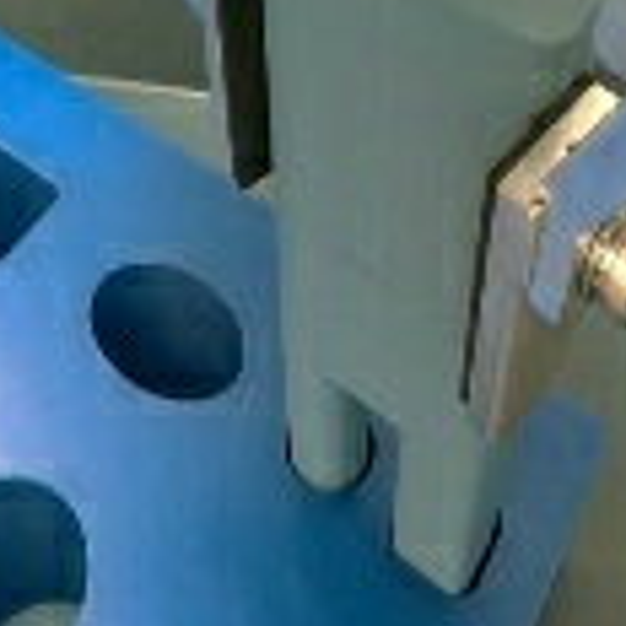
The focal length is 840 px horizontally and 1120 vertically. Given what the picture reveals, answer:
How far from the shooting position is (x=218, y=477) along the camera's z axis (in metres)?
0.20

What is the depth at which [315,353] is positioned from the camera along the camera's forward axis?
0.17m

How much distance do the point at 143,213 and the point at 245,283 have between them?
0.116ft

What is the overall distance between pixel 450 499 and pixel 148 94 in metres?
0.23

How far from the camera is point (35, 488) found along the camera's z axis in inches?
7.77

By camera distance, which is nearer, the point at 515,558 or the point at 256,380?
the point at 515,558

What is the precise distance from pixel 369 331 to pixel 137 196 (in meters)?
0.12

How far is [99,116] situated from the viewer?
0.26 meters

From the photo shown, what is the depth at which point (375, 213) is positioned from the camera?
0.14m

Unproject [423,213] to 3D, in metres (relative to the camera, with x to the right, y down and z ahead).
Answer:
(0.017, -0.011, 0.130)

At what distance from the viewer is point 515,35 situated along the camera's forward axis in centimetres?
10.7

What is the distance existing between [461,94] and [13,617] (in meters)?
0.17

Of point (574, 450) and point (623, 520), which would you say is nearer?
point (574, 450)

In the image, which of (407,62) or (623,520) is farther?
(623,520)

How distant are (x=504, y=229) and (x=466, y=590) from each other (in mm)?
91

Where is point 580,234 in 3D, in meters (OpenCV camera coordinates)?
(0.034, -0.007, 0.107)

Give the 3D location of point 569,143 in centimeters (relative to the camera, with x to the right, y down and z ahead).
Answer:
(3.3, -1.6, 10.8)

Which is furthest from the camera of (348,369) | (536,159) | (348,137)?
(348,369)

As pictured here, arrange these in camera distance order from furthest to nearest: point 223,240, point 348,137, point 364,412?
point 223,240
point 364,412
point 348,137

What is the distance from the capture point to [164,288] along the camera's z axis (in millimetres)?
240

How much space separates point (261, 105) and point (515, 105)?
53 mm

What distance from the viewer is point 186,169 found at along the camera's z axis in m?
0.25

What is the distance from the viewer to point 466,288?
13.2 cm
